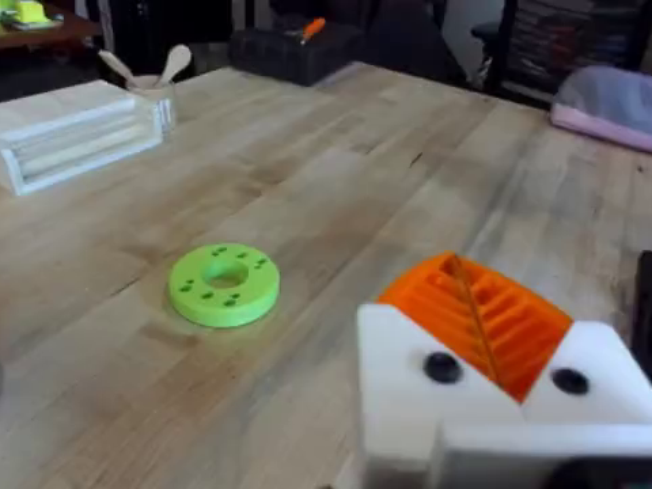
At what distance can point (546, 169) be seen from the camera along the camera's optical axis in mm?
673

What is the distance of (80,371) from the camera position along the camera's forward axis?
34.2cm

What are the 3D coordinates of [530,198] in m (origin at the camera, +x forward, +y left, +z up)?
(0.600, -0.249, 0.055)

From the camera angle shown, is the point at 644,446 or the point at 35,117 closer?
the point at 644,446

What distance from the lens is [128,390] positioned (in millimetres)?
333

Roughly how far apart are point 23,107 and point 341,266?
40.9cm

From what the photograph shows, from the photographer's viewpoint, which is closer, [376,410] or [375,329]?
[376,410]

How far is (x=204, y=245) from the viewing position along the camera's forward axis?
18.51 inches

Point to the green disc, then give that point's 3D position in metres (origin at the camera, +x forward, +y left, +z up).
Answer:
(224, 284), at (0.416, 0.085, -0.034)

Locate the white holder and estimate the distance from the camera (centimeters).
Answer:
(499,395), 10.2 centimeters

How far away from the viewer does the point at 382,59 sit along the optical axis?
5.574ft

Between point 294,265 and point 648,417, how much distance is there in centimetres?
37.1

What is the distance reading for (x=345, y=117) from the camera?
76.2cm

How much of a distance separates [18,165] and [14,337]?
21.8 cm

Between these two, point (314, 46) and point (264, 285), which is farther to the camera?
point (314, 46)

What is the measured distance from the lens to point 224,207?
0.527 m

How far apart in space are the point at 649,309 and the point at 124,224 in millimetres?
481

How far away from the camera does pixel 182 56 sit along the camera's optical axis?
0.641 m

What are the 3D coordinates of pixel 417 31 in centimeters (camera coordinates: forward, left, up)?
(182.2, -33.7, 78.0)
